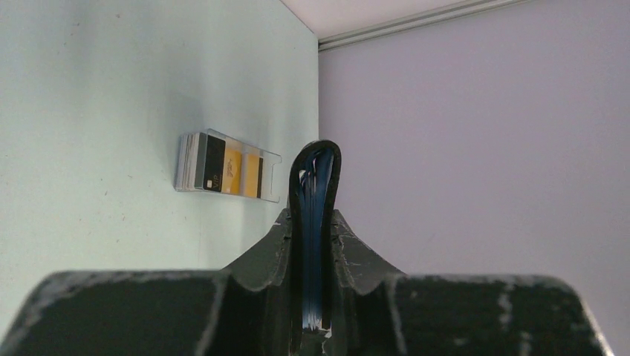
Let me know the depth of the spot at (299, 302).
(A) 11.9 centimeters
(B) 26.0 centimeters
A
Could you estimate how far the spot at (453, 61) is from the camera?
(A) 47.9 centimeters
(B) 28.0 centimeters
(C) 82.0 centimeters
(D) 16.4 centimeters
C
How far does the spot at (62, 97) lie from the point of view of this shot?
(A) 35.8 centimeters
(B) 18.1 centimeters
A
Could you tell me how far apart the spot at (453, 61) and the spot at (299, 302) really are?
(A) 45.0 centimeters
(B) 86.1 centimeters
B
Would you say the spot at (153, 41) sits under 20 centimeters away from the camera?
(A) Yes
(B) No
B
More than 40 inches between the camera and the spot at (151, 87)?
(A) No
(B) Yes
A
